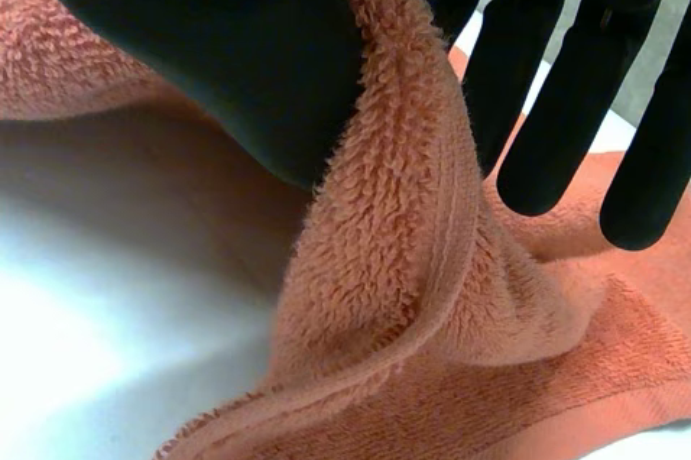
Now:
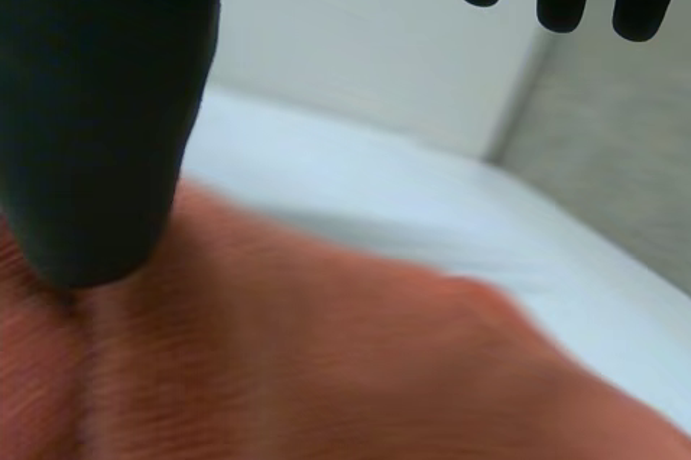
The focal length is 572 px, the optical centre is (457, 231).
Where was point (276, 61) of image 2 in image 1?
out of view
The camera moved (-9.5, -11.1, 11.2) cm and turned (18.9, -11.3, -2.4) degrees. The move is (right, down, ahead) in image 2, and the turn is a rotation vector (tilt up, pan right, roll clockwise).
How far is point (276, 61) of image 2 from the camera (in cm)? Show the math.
In image 1: out of view, so can't triangulate
Depth ≈ 61.8 cm
